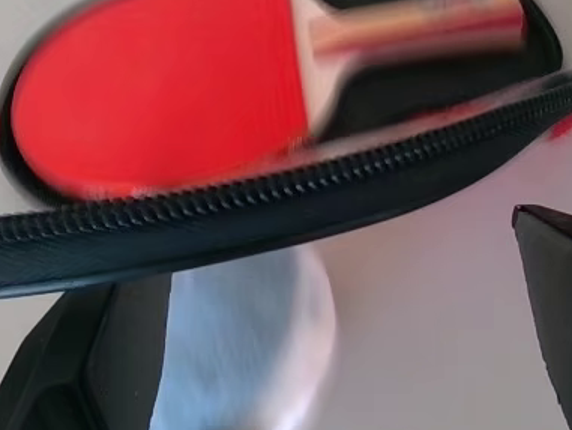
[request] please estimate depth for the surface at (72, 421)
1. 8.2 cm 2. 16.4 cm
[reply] 1.
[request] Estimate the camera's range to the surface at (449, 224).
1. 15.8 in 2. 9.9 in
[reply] 2.
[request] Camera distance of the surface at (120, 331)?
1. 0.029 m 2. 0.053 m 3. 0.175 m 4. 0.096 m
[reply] 4.
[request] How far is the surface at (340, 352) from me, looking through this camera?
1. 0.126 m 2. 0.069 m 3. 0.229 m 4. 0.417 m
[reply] 3.
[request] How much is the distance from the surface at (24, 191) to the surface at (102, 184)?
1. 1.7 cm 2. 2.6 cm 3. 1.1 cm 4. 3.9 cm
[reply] 4.
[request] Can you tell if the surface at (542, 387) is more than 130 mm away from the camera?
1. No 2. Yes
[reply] 2.
